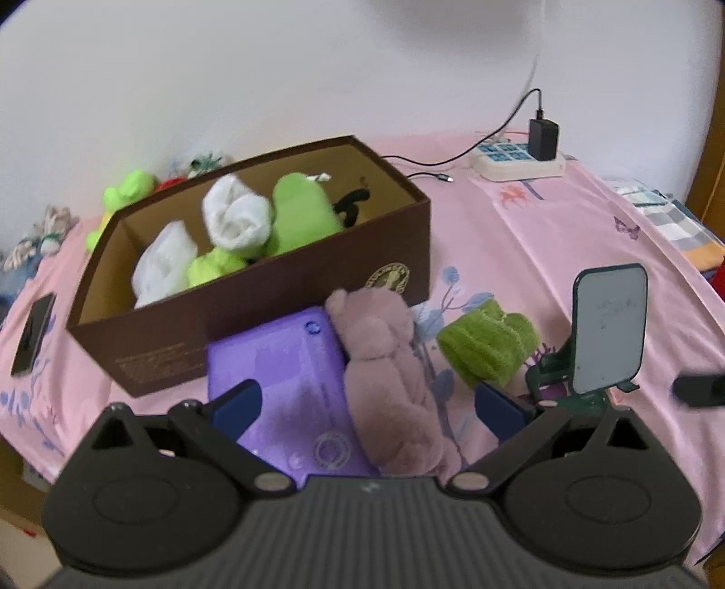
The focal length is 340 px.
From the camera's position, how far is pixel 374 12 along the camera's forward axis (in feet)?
1.42

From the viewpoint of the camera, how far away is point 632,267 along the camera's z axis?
167mm

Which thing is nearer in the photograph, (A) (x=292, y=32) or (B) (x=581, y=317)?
(B) (x=581, y=317)

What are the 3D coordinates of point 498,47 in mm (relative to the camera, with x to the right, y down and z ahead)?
(251, -515, 503)

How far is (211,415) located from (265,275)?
0.438 ft

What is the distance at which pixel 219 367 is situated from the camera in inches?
8.38

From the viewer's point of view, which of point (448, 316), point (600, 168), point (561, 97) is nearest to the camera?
point (448, 316)

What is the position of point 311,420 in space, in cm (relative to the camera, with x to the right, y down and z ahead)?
(-3.6, 6.7, 17.9)

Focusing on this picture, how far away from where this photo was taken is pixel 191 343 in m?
0.23

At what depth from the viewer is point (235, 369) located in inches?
8.28

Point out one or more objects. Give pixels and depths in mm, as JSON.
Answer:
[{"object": "pink plush bear", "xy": [390, 381], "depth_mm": 176}]

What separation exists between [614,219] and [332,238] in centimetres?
44.2

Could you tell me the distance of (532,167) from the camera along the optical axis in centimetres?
47.6

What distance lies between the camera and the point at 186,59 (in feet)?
1.34

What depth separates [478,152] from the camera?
0.50 meters

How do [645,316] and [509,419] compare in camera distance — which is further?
[645,316]

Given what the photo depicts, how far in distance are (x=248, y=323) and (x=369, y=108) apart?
20.40 inches

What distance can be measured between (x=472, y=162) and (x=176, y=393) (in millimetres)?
530
